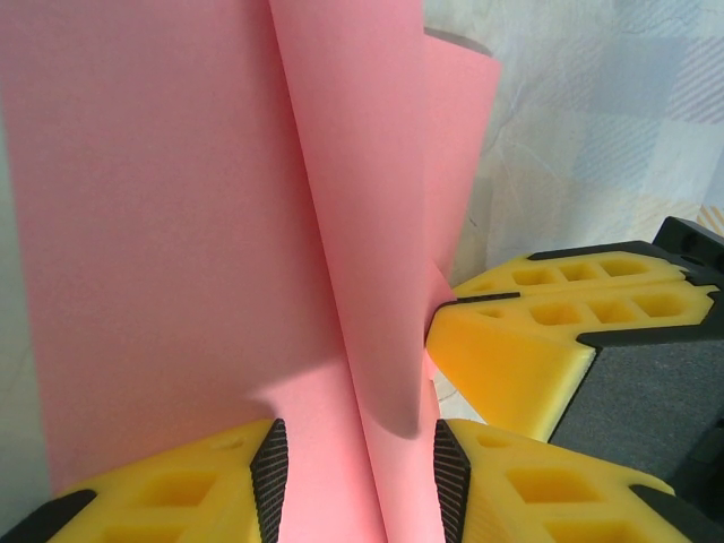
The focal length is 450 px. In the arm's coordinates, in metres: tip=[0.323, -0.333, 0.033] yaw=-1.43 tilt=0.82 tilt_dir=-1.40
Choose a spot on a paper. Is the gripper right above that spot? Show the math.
Paper: pixel (170, 226)
Going straight down, the gripper lands at: (318, 412)
Offset right in the image: about -0.025 m
Offset up in the image: about 0.050 m
Image right, in the arm's axes = (cos(yaw), sin(yaw)) = (cos(-1.43), sin(-1.43)) = (0.140, -0.990)
Image up, in the arm's axes = (-sin(yaw), cos(yaw)) = (0.990, 0.140)
Move = offset right * image right + offset up * image up = -0.025 * (0.140, -0.990) + 0.050 * (0.990, 0.140) = (0.046, 0.032) m
New position = tip + move = (0.323, -0.333) + (0.046, 0.032) = (0.369, -0.301) m
Length of the move = sqrt(0.046^2 + 0.032^2) = 0.056 m
Lined up (within 0.02 m)? 0.056 >= 0.02, so no
